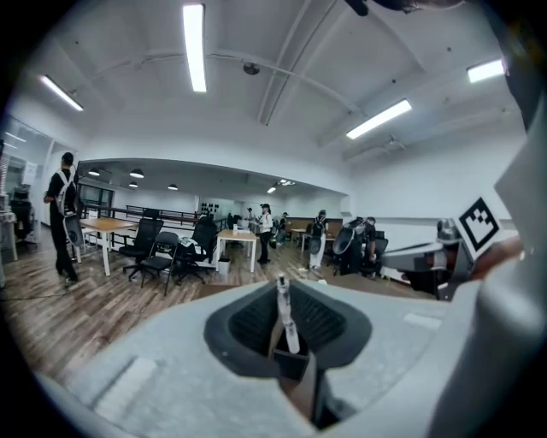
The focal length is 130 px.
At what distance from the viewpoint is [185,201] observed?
3.778 m

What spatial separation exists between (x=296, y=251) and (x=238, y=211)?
8.611 feet

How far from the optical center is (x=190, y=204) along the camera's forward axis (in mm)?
3883

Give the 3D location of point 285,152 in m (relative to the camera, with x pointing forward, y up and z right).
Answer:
(2.826, 1.540, 0.191)

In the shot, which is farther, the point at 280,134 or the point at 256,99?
the point at 280,134

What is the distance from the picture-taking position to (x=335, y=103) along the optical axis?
1.835 meters

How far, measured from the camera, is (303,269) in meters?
2.986

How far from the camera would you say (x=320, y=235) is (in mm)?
3113

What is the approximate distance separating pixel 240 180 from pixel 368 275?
15.088 feet

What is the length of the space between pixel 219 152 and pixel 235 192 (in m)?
2.008

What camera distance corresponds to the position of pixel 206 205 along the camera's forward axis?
4199 millimetres

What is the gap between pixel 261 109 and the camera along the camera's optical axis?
2.175m

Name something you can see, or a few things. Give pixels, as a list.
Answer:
- pen (283, 308)

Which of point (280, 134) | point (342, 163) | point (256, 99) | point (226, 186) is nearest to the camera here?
point (256, 99)

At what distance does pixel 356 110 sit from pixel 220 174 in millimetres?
4201

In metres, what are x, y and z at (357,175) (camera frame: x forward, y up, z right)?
(3.382, 1.267, 2.374)

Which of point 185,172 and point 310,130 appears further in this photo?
point 185,172

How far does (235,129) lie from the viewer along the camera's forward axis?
243.8 cm
